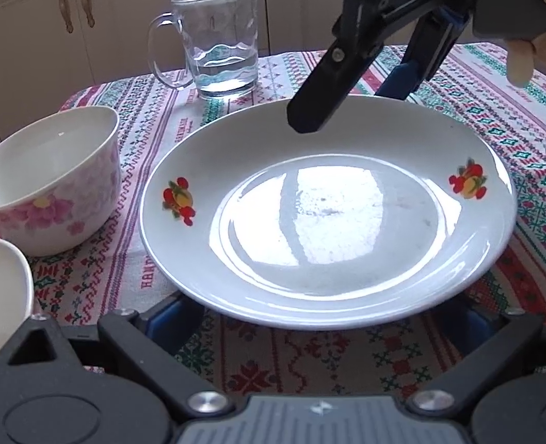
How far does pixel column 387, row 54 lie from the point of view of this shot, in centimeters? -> The depth is 39.6 centimetres.
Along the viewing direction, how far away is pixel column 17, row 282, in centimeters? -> It's roughly 13.1 centimetres from the lens.
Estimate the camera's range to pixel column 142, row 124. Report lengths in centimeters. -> About 32.2 centimetres.
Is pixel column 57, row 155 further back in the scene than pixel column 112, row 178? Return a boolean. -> true
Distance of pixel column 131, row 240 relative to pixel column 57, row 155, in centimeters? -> 9.3 centimetres or so.
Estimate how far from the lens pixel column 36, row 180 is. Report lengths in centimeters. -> About 22.8 centimetres from the camera.
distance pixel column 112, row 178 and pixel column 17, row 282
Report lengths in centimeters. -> 8.7 centimetres
